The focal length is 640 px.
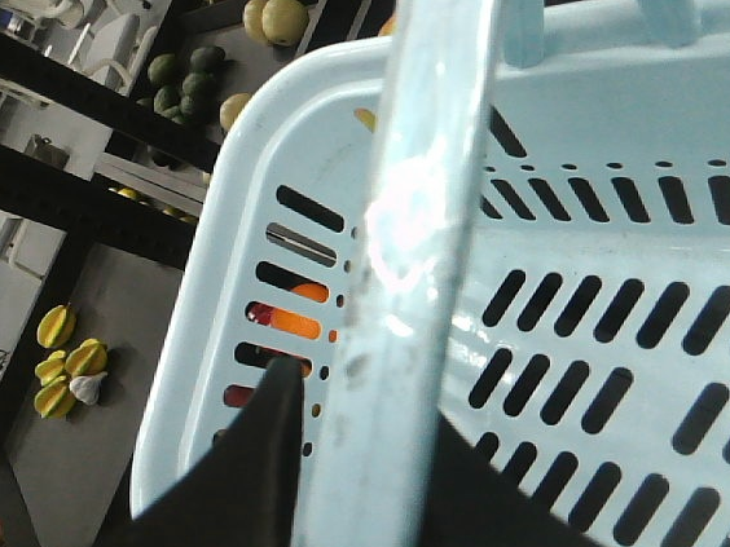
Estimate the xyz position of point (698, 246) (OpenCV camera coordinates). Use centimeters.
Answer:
(14.3, -1.2, 28.5)

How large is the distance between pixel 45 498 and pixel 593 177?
1.32m

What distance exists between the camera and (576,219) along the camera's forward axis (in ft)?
0.99

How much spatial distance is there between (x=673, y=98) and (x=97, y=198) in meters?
0.71

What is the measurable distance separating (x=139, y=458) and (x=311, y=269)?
0.340ft

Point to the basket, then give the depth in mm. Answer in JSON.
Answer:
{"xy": [435, 189], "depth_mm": 82}

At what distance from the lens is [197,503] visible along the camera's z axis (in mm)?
72

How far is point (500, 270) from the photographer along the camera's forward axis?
335mm

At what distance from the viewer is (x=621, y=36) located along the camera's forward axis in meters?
0.18

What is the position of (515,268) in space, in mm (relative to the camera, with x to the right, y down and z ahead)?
(77, -3, 331)

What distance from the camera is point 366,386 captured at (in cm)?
7.8

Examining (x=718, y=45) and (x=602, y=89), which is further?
(x=602, y=89)

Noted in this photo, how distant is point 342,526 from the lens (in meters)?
0.08

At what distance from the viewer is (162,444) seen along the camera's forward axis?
0.25 m

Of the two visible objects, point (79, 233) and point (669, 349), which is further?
point (79, 233)

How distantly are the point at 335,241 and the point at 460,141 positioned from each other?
21.5 centimetres

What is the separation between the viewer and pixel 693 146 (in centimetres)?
22.1

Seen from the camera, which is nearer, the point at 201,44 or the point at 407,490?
the point at 407,490
